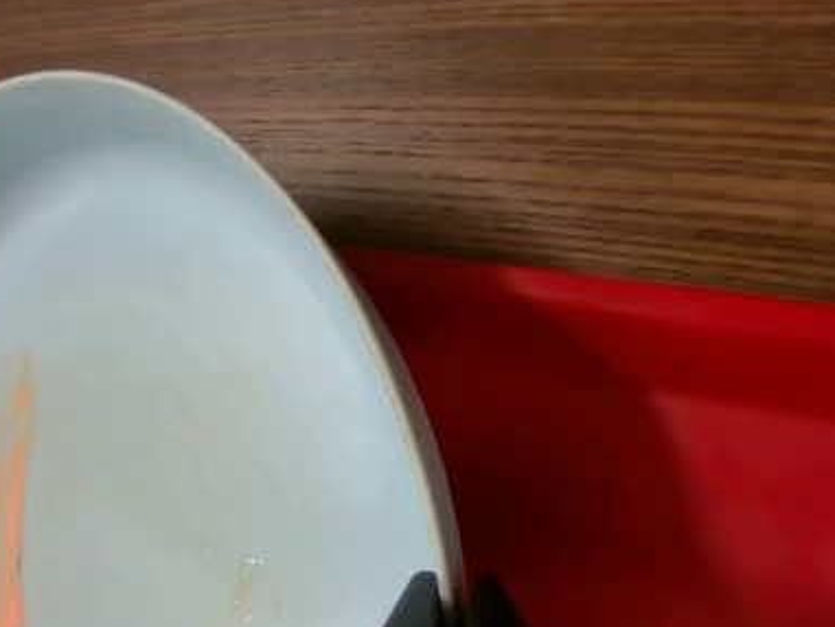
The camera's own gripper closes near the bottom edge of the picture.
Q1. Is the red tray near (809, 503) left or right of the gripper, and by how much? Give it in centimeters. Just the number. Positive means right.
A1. 5.4

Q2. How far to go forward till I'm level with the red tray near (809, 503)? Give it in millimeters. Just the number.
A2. 16

